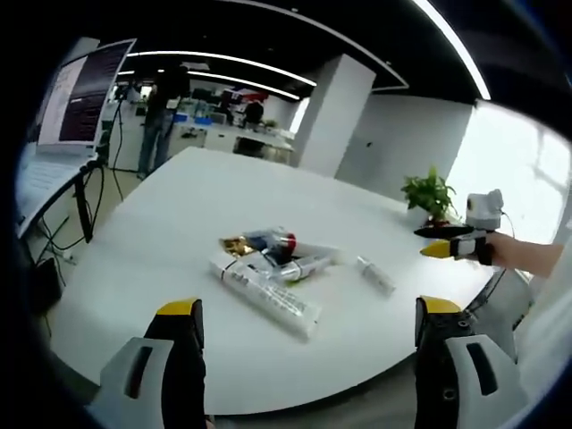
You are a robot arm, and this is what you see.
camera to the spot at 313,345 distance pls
Looks like 22.0cm.
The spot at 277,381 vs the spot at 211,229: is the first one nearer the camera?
Yep.
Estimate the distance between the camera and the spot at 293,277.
Roughly 31.3cm from the viewpoint.
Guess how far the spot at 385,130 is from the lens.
Roughly 279.7cm from the viewpoint.
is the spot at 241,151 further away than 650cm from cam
Nope.
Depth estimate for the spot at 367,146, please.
The camera is 314.1cm from the spot at 367,146.
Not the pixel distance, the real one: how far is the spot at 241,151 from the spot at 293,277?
The distance is about 309.2cm.
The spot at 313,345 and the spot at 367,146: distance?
Roughly 349.1cm.
